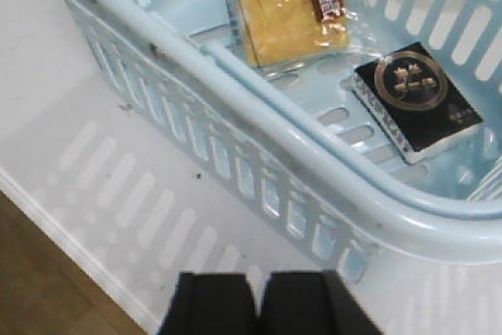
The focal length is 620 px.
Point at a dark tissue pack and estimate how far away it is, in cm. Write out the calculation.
Position in the image: (405, 88)
Opposite edges: (381, 57), (448, 145)
Size in pixels = sqrt((448 - 381)^2 + (145 - 57)^2) = 111 px
Real size: about 7.4 cm
Distance = focal length * real size / size in pixels = 620 * 7.4 / 111 = 41.3 cm
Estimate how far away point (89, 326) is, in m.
1.163
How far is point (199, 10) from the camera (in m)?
0.478
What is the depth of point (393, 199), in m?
0.209
